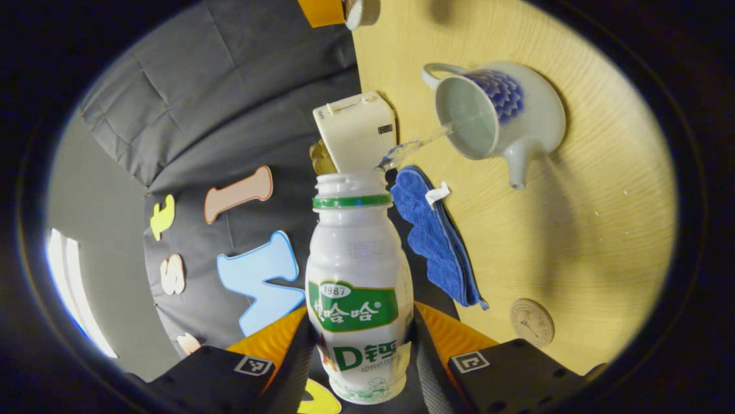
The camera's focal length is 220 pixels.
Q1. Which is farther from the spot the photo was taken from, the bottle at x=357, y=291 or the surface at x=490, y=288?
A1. surface at x=490, y=288

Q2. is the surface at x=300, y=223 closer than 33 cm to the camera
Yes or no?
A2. No

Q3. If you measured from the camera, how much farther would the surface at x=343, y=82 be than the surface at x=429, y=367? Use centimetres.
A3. 61.0

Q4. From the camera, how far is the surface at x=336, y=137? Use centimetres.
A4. 37.9

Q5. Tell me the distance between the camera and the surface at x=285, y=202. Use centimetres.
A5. 57.2

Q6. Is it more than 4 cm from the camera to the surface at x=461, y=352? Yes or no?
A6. Yes

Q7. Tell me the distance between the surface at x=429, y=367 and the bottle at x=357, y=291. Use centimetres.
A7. 5.4

